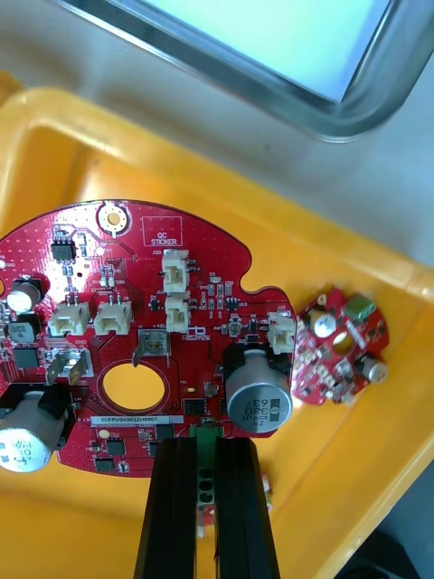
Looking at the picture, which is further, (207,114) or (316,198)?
(316,198)

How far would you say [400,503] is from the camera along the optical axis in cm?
34.2

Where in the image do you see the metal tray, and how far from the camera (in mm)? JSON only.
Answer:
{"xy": [389, 90], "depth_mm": 189}

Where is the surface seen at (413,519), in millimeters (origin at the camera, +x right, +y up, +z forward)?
(205, -239, 351)

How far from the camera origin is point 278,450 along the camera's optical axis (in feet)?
1.008

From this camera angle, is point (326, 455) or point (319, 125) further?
point (326, 455)

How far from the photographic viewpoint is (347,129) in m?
0.191

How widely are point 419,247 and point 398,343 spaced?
0.249 feet

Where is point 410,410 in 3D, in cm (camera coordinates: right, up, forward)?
(14.3, -9.2, 25.0)

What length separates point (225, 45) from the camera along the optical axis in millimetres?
199

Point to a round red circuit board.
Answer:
(136, 298)

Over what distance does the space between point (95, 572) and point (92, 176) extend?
30.8 centimetres

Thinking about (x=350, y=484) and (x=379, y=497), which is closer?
(x=379, y=497)

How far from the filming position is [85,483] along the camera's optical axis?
1.005 ft

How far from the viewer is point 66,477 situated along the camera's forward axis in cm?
30.2

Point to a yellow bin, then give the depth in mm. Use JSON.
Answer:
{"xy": [99, 146], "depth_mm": 154}

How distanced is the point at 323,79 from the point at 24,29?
17.0 centimetres

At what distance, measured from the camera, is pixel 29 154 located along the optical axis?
0.517ft

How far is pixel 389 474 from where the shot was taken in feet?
0.808

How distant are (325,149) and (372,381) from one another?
0.167m
